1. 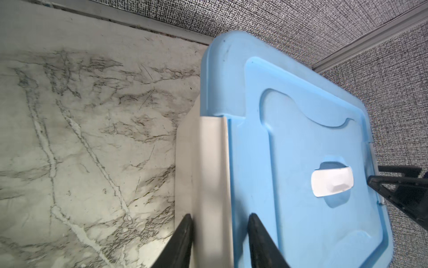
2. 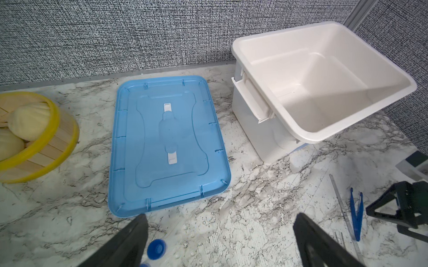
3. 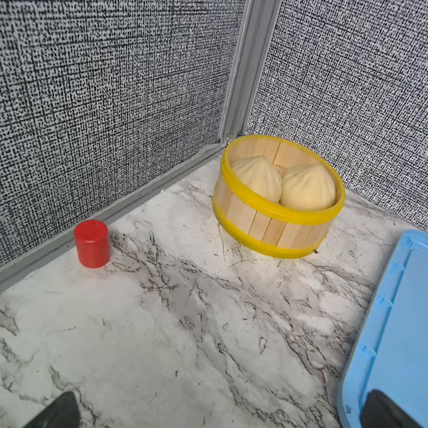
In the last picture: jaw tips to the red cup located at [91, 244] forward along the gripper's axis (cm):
17.8
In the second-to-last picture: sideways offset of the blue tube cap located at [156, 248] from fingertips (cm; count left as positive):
6.0
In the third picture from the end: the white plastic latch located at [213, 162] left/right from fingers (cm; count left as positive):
0.3
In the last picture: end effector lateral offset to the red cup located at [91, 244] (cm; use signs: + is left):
11.6
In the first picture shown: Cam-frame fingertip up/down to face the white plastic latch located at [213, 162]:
up
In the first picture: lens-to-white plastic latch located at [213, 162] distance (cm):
8.5
